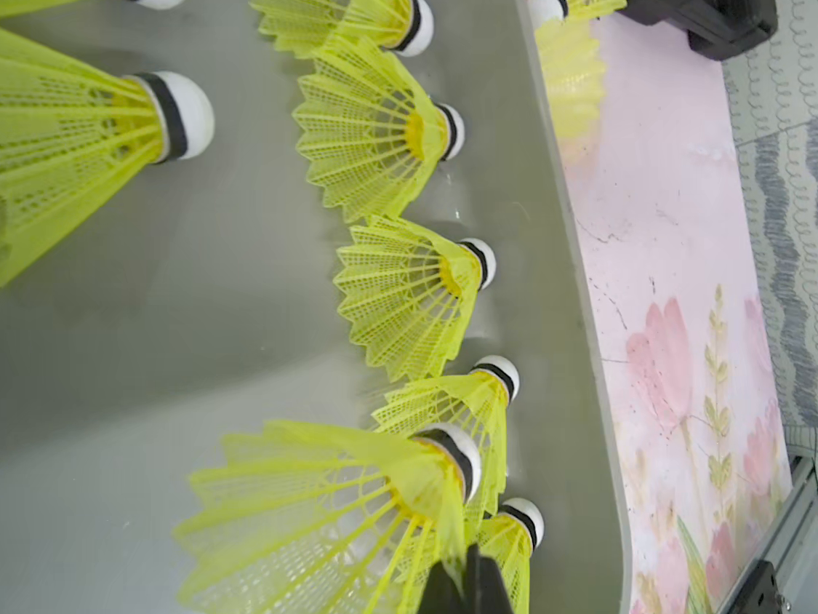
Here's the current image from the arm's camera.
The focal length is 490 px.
Query: The corner shuttlecock located at x=411, y=279: how wide? Roughly is fine. Write numbers in words.
Result: Six centimetres.
Query: distance camera the corner shuttlecock located at x=411, y=279
Roughly is fine. Write numbers in words.
Result: Twenty-three centimetres.
